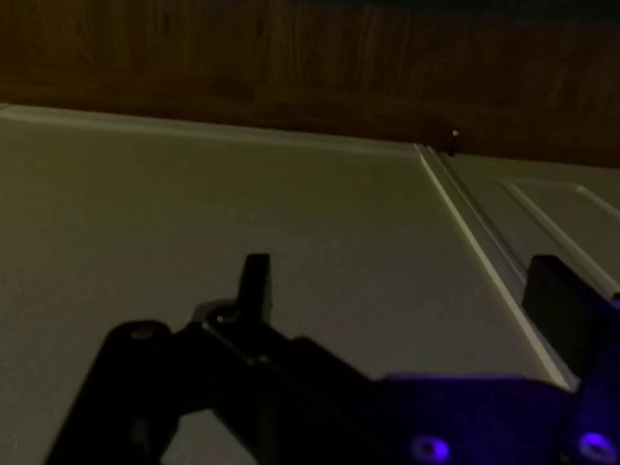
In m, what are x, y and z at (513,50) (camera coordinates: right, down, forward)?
(0.597, -0.533, 1.388)

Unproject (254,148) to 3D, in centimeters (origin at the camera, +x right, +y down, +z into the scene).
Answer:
(-16.0, -24.0, 136.2)

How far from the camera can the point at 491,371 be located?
0.582 m

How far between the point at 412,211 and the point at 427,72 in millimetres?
596

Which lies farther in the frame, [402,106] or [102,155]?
[402,106]

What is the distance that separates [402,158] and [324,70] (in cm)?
35.5

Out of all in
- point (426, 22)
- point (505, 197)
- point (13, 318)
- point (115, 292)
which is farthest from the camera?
point (426, 22)

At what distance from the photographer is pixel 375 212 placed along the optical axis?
1.010 metres

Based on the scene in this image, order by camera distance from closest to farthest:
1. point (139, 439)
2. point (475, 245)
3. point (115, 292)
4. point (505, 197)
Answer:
point (139, 439) → point (115, 292) → point (475, 245) → point (505, 197)

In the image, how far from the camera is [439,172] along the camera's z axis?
4.177ft

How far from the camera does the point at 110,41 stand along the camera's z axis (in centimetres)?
142.0

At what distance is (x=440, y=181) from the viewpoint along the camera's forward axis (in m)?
1.204

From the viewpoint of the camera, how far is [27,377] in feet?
1.669

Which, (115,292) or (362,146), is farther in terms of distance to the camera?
(362,146)

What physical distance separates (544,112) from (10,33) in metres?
1.630

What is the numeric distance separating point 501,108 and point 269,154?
0.731 metres

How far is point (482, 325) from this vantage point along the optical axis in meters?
0.669

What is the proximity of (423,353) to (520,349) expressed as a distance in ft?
0.455

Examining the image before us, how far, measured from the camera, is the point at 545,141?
4.901 ft

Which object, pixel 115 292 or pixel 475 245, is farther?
pixel 475 245

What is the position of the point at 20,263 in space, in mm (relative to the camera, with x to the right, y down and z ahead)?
(-431, 47, 709)

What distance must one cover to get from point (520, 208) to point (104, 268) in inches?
35.79

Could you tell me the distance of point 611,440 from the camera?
0.229 feet
